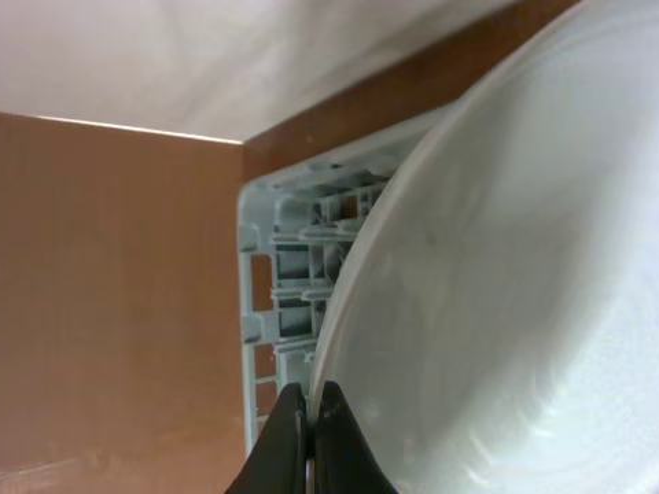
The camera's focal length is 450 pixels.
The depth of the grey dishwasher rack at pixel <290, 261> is 48 cm.
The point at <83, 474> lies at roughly 53 cm from the camera.
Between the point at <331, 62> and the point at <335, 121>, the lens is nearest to the point at <331, 62>.
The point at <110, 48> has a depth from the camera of 38 cm.
